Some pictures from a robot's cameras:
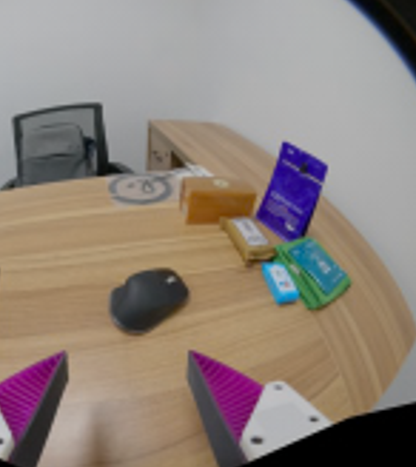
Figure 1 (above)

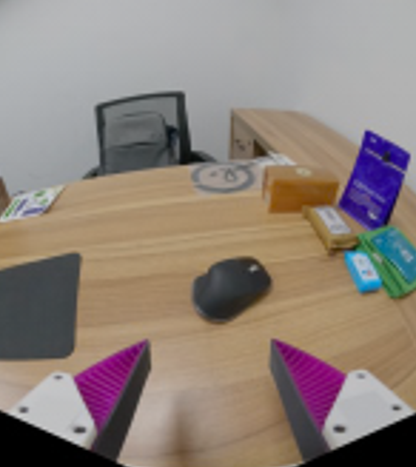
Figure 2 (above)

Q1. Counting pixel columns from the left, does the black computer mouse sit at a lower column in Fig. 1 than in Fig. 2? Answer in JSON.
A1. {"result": "yes"}

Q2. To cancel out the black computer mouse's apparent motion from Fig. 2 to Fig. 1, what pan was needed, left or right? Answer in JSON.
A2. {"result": "left"}

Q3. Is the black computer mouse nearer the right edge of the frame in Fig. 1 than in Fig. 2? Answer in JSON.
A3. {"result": "no"}

